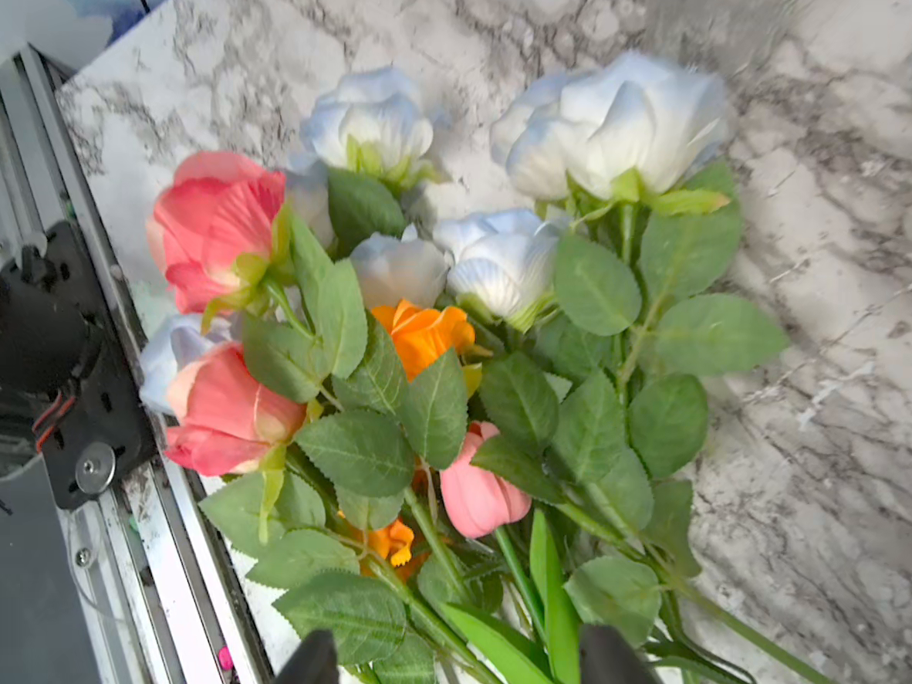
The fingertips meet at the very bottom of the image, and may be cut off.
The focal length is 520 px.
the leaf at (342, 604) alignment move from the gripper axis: left: 50 millimetres, down: 110 millimetres
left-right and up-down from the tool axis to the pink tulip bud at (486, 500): right: 15 millimetres, down: 51 millimetres
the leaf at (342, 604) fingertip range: 160 millimetres
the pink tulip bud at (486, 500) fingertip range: 117 millimetres
